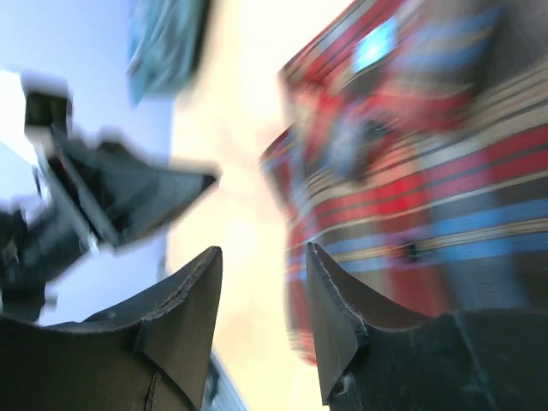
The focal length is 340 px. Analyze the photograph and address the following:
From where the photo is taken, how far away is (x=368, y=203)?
204mm

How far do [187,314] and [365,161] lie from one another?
0.495 ft

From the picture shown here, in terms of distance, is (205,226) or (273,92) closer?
(273,92)

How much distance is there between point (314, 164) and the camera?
24.7cm

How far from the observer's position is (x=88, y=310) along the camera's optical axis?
80.0 centimetres

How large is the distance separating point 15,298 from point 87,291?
0.534 metres

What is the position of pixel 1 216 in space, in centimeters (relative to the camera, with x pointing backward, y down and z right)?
(-26.7, 0.7, -21.9)

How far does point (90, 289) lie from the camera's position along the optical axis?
30.99 inches

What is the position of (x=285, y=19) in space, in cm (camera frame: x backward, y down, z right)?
(-35.4, -19.9, 1.0)

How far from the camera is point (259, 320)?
420mm

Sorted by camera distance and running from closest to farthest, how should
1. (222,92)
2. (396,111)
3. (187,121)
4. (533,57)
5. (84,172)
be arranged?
(533,57) → (396,111) → (84,172) → (222,92) → (187,121)

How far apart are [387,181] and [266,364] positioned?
12.18 inches

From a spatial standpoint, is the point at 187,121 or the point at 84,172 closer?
the point at 84,172

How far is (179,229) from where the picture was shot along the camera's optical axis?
714mm

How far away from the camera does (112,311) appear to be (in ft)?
0.259

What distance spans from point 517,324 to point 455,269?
0.468 feet

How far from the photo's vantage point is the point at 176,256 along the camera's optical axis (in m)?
0.738
